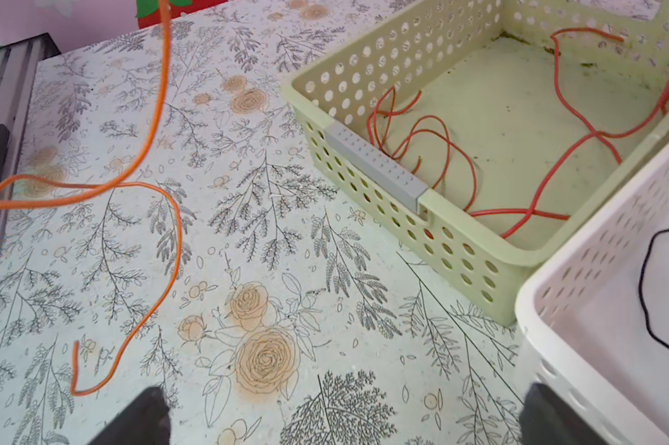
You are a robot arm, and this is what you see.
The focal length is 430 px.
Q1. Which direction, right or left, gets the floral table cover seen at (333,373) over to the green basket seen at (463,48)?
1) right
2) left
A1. 1

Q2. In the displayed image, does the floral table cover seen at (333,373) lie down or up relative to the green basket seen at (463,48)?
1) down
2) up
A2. 1

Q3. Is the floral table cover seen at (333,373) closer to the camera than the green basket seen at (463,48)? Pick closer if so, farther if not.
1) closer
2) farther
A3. 1

